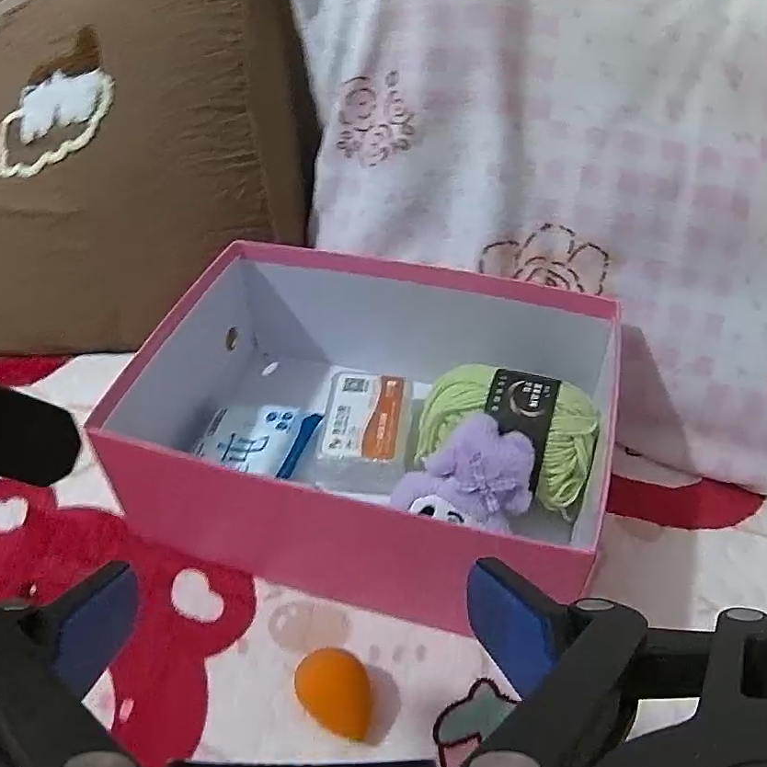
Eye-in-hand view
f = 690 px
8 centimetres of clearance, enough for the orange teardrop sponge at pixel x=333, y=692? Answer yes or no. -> Yes
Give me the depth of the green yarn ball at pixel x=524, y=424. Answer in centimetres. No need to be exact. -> The green yarn ball at pixel x=524, y=424 sits about 40 centimetres away.
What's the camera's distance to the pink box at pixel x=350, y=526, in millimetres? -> About 340 millimetres.
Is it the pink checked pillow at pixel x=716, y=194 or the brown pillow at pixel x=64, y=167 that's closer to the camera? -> The pink checked pillow is closer.
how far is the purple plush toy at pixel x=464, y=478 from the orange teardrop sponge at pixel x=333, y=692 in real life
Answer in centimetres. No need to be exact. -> I get 14 centimetres.
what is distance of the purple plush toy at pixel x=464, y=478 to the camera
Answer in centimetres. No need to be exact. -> Around 39 centimetres.
